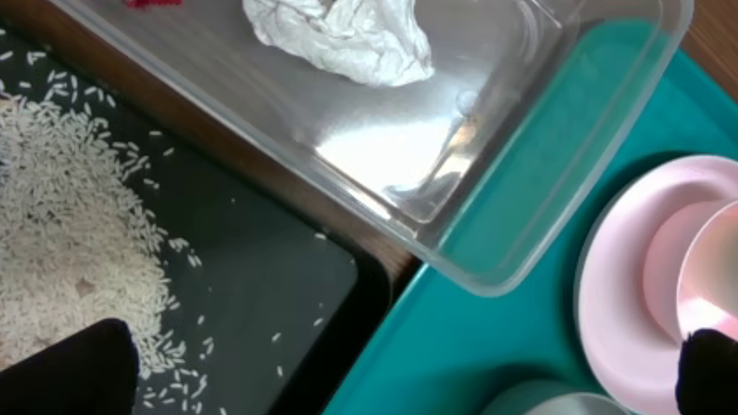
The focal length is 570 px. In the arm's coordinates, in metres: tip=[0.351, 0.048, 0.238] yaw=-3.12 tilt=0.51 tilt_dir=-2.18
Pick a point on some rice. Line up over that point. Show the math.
Rice: at (70, 233)
Where the gripper would land: (276, 187)
Gap right in the picture ≈ -0.105 m
Gap up in the picture ≈ -0.022 m
Picture right, in the arm's axes = (cos(yaw), sin(yaw)) = (cos(-3.12), sin(-3.12)) = (-1.000, -0.022)
Picture up, in the arm's axes = (-sin(yaw), cos(yaw)) = (0.022, -1.000)
Move = gap right × picture right + gap up × picture up = -0.105 × (-1.000, -0.022) + (-0.022) × (0.022, -1.000) = (0.105, 0.024) m
New position = tip + move = (0.351, 0.048) + (0.105, 0.024) = (0.456, 0.072) m
Distance to move = √(0.105² + 0.024²) = 0.108 m
Lined up before the move (within 0.02 m)? 0.108 ≥ 0.02, so no
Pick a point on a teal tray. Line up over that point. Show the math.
Teal tray: at (461, 344)
Where the gripper would land: (276, 187)
Gap right in the picture ≈ 0.115 m
Gap up in the picture ≈ -0.105 m
Picture right, in the arm's axes = (cos(yaw), sin(yaw)) = (cos(-3.12), sin(-3.12)) = (-1.000, -0.022)
Picture up, in the arm's axes = (-sin(yaw), cos(yaw)) = (0.022, -1.000)
Move = gap right × picture right + gap up × picture up = 0.115 × (-1.000, -0.022) + (-0.105) × (0.022, -1.000) = (-0.117, 0.102) m
New position = tip + move = (0.351, 0.048) + (-0.117, 0.102) = (0.234, 0.150) m
Distance to move = √((-0.117)² + 0.102²) = 0.155 m
Lined up before the move (within 0.02 m)? 0.155 ≥ 0.02, so no
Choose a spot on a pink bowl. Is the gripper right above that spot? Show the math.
Pink bowl: at (682, 312)
Where the gripper would land: (276, 187)
Gap right in the picture ≈ 0.248 m
Gap up in the picture ≈ -0.083 m
Picture right, in the arm's axes = (cos(yaw), sin(yaw)) = (cos(-3.12), sin(-3.12)) = (-1.000, -0.022)
Picture up, in the arm's axes = (-sin(yaw), cos(yaw)) = (0.022, -1.000)
Move = gap right × picture right + gap up × picture up = 0.248 × (-1.000, -0.022) + (-0.083) × (0.022, -1.000) = (-0.250, 0.078) m
New position = tip + move = (0.351, 0.048) + (-0.250, 0.078) = (0.101, 0.126) m
Distance to move = √((-0.250)² + 0.078²) = 0.262 m
Lined up (within 0.02 m)? 0.262 ≥ 0.02, so no
